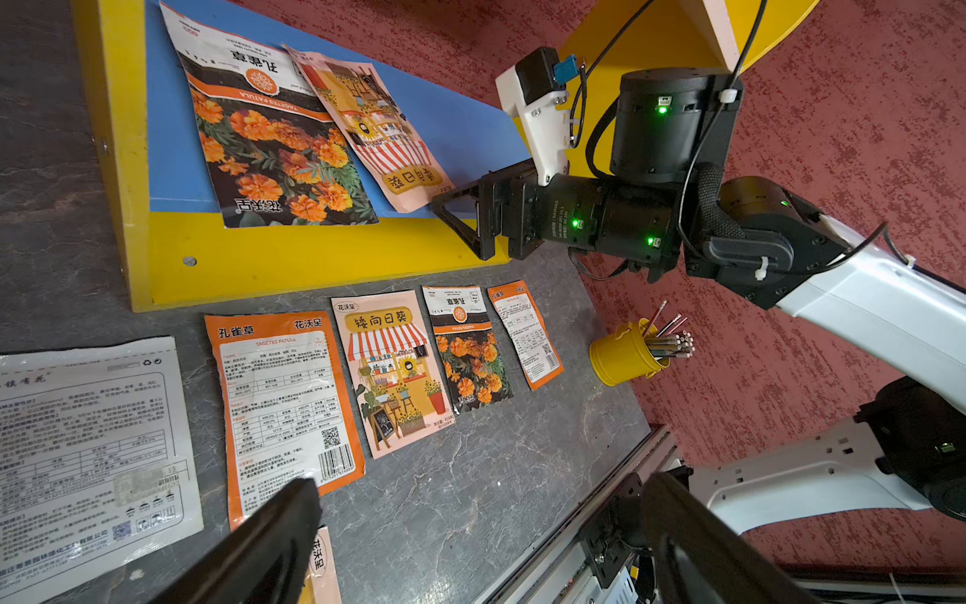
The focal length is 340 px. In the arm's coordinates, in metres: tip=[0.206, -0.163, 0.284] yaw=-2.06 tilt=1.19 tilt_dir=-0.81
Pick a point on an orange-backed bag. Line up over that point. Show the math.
Orange-backed bag: at (290, 424)
Where the gripper would land: (268, 534)
Offset right in the image: about -0.008 m, ignoring height (the point only appears right of the landing spot because of the viewpoint)
Offset up in the image: about 0.079 m
Image right, in the arm's axes = (cos(yaw), sin(yaw)) = (cos(-2.06), sin(-2.06)) = (-0.470, -0.883)
Image up, in the arm's axes = (-sin(yaw), cos(yaw)) = (0.883, -0.470)
Move = offset right * image right + offset up * image up = -0.008 * (-0.470, -0.883) + 0.079 * (0.883, -0.470) = (0.074, -0.030) m
Goal = tip + move = (0.206, -0.163) + (0.074, -0.030) = (0.280, -0.193) m
Length of the move = sqrt(0.074^2 + (-0.030)^2) = 0.080 m
Already lined up (within 0.02 m)? 0.080 >= 0.02, so no
